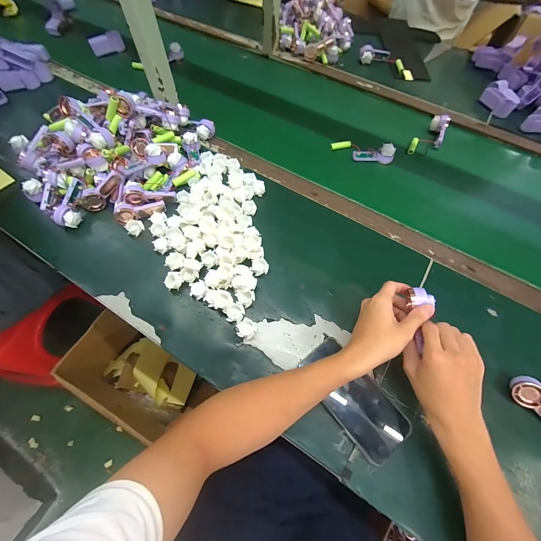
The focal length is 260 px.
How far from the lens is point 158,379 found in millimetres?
929

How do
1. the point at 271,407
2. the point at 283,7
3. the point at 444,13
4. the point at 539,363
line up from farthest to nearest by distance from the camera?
the point at 444,13, the point at 283,7, the point at 539,363, the point at 271,407

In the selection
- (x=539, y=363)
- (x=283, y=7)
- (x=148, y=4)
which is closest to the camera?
(x=539, y=363)

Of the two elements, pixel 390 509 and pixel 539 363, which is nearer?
pixel 390 509

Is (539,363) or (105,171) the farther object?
(105,171)

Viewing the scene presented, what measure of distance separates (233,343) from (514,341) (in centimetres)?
45.9

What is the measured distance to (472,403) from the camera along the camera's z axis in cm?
30.8

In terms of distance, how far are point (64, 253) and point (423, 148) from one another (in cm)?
82.9

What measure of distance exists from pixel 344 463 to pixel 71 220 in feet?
2.016

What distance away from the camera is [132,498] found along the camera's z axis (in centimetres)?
23.3

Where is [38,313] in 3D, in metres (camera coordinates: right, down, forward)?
(-0.663, 0.124, 0.760)

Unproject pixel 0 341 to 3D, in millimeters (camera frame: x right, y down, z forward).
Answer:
(-723, 191, 714)

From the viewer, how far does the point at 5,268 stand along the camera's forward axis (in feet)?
2.100

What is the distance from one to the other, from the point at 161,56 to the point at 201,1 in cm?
85.0

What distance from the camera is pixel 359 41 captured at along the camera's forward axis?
854mm

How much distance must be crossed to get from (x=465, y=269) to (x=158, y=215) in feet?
1.946

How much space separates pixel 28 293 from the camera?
2.242 feet

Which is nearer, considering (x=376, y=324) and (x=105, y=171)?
(x=376, y=324)

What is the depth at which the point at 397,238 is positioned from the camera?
51.5cm

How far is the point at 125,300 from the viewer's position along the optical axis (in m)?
0.460

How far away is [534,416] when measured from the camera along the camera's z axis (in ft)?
1.250

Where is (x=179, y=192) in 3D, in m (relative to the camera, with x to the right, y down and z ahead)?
(-0.187, -0.159, 0.540)

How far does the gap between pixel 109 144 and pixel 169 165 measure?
114mm
